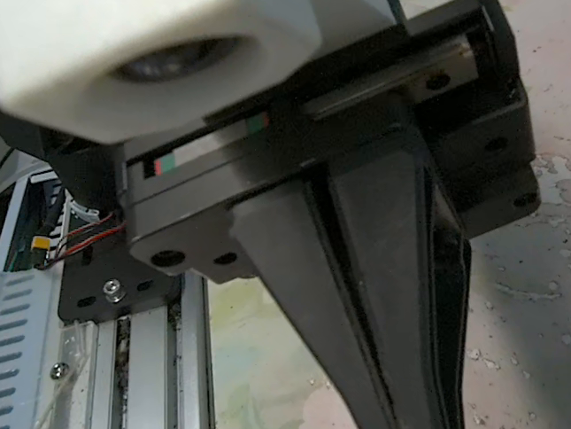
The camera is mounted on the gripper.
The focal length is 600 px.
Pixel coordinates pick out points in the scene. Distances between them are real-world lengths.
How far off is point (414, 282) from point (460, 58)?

approx. 5.0 cm

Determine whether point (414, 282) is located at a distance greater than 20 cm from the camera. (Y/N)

N

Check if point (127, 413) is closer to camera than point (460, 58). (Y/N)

N

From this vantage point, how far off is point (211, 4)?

approx. 6.6 cm

